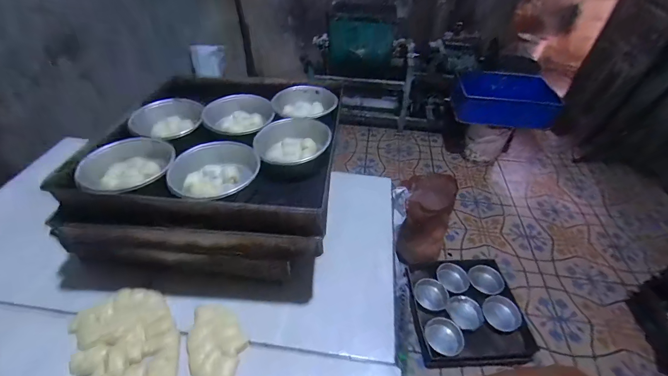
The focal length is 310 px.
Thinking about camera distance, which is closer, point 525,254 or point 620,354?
point 620,354

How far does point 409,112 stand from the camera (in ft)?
8.571

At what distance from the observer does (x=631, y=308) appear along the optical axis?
163.3cm

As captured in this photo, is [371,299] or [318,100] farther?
[318,100]

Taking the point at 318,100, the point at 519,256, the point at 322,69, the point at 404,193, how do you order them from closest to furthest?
the point at 318,100, the point at 404,193, the point at 519,256, the point at 322,69

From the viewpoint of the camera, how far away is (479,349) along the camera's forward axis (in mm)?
1402

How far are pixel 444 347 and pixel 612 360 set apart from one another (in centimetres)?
79.7

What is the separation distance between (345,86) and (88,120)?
1.758 metres

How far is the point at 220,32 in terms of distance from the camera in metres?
2.525

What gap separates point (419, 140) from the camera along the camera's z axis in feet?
8.434

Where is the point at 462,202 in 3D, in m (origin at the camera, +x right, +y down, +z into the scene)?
(0.889, 0.096, 2.163)

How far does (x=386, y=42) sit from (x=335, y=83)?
19.86 inches

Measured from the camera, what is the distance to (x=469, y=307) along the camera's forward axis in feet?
4.921

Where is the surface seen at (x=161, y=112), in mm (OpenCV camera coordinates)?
(-395, -173, 714)

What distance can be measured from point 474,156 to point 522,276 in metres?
0.930

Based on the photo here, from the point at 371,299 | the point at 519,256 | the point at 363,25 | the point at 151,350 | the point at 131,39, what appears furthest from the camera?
the point at 363,25

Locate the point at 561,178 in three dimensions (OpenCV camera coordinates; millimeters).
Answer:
(1721, -77, 2372)

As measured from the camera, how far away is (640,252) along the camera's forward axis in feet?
6.115

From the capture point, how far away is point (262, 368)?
21.17 inches

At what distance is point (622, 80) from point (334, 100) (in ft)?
7.587

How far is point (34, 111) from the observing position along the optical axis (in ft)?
3.915

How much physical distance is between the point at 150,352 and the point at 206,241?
0.209 m
